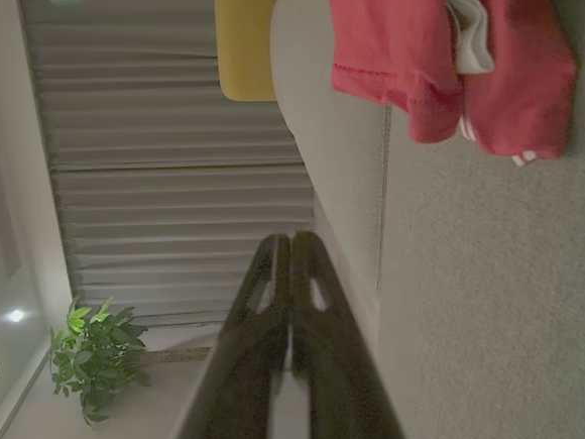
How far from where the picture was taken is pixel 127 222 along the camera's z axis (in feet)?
13.198

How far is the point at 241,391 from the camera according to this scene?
6.8 cm

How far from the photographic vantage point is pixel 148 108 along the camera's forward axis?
3.696 m

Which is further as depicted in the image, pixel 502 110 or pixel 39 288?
pixel 39 288

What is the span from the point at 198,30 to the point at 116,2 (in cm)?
58.8

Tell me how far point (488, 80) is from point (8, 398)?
4.214m

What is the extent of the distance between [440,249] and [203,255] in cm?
401.8

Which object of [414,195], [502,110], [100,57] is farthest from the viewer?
[100,57]

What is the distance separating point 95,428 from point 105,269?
133.6 cm

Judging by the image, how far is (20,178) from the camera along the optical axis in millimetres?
3790

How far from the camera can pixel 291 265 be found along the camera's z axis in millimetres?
90

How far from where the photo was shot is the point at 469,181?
0.246 m

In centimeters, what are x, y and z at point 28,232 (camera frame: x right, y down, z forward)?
(-213.2, 10.6, 396.8)

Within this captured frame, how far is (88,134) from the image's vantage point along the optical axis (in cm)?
373.4

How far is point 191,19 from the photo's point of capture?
3.497m

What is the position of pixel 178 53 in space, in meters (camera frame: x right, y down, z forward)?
(-0.834, -1.207, 3.572)

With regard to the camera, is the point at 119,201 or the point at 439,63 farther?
the point at 119,201

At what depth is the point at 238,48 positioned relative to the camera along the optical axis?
2.729 meters

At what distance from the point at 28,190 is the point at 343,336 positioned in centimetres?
430.0

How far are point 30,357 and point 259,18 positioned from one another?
3.303 metres

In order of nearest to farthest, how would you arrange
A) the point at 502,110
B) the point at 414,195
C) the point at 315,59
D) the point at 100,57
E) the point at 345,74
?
1. the point at 502,110
2. the point at 345,74
3. the point at 414,195
4. the point at 315,59
5. the point at 100,57

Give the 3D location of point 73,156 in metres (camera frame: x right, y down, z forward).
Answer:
(-1.692, -0.483, 3.786)

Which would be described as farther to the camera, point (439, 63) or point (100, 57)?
point (100, 57)
